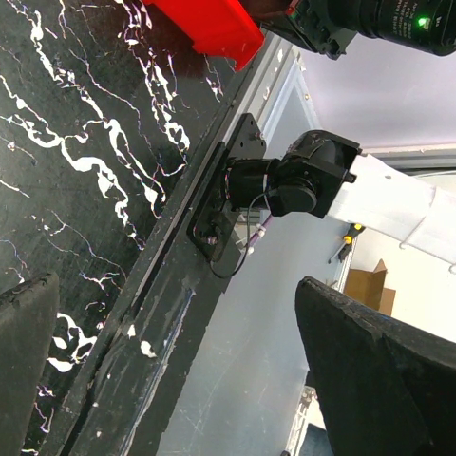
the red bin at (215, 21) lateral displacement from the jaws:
right 3.6 cm
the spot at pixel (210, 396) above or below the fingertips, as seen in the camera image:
below
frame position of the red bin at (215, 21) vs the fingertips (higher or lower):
higher
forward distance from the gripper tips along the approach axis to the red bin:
34.3 cm
